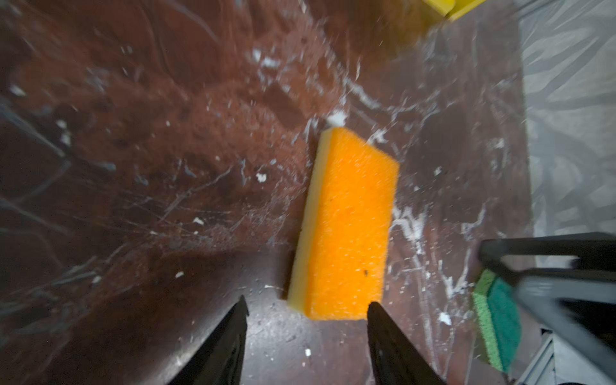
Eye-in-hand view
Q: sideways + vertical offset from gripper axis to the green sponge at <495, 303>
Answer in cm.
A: right by 24.8 centimetres / down by 16.0 centimetres
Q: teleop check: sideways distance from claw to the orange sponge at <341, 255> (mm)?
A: right by 24 millimetres
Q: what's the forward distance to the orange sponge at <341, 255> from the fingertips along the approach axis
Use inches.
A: around 1.9 inches
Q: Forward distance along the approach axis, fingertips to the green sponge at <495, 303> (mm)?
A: around 126 millimetres
